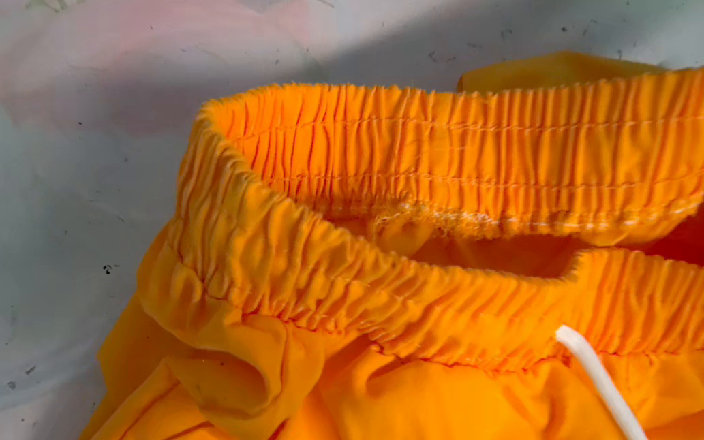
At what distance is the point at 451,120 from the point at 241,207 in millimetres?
91

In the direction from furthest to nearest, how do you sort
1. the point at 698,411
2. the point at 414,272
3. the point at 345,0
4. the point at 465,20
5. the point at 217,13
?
the point at 465,20 > the point at 345,0 > the point at 217,13 > the point at 698,411 > the point at 414,272

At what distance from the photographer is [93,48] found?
23.0 cm

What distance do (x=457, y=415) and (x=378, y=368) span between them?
1.21 inches

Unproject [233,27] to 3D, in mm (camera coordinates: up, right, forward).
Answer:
(94, -66, 259)

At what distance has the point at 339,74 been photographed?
0.274 meters

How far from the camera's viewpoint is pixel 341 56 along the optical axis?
27.8 centimetres

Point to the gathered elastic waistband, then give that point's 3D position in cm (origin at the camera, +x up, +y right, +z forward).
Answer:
[441, 296], at (-2.2, 2.6, 13.7)

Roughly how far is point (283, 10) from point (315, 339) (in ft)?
0.638

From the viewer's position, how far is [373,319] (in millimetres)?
140

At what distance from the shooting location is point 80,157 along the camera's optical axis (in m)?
0.212

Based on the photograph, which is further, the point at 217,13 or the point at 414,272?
the point at 217,13

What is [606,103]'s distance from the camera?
0.178 meters

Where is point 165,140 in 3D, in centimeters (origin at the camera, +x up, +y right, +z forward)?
(3.6, -9.4, 22.9)

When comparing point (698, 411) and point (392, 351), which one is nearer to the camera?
point (392, 351)

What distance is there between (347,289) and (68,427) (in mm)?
144

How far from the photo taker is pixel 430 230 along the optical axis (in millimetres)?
188

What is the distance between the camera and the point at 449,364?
153 millimetres
